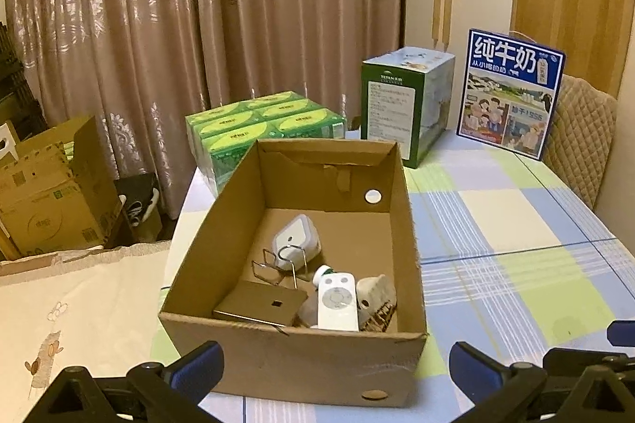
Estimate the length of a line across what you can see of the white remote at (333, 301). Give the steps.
Physical span ≈ 4.1 cm
Opposite edges: (317, 301), (356, 301)
Apparent span = 356 − 317 = 39 px
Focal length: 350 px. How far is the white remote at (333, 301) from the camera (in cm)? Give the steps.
Distance from the camera = focal length × physical span / apparent span = 350 × 4.1 / 39 = 36.8 cm
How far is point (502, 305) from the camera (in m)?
0.430
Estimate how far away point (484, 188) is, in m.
0.636
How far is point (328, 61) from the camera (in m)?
1.387
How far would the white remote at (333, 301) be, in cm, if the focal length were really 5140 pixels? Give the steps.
Distance from the camera = focal length × physical span / apparent span = 5140 × 4.1 / 39 = 540.4 cm
